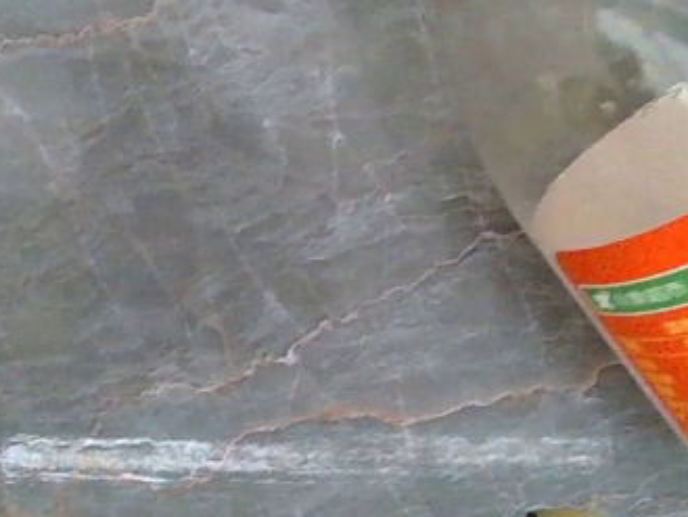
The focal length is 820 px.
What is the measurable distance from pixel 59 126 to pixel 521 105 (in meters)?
0.086

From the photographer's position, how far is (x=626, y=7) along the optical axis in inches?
5.07

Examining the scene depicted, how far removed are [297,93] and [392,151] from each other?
0.023 meters

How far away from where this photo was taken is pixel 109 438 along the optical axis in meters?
0.171

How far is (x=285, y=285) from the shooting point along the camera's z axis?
0.569ft

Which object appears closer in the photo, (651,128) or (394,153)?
(651,128)

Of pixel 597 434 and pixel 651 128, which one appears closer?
pixel 651 128

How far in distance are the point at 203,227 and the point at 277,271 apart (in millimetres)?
18

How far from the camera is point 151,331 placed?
0.169 metres

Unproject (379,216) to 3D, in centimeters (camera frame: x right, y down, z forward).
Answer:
(0.7, -0.9, 17.5)

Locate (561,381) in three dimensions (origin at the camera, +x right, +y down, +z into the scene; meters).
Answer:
(0.047, 0.027, 0.193)

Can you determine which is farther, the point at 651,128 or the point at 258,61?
the point at 258,61

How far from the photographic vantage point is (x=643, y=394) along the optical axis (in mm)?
198

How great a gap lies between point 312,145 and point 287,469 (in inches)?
2.80

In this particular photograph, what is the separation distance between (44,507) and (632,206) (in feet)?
0.426

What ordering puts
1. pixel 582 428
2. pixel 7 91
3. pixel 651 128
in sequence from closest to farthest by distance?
1. pixel 651 128
2. pixel 7 91
3. pixel 582 428

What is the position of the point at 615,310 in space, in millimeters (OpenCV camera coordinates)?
(45, 9, 148)

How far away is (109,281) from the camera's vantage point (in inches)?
6.48

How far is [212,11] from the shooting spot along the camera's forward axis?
0.159 m

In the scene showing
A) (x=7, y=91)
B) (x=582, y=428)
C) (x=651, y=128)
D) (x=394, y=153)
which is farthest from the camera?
(x=582, y=428)

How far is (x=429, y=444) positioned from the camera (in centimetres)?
18.9

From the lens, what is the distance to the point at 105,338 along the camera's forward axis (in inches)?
6.56

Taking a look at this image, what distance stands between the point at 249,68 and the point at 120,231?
42mm
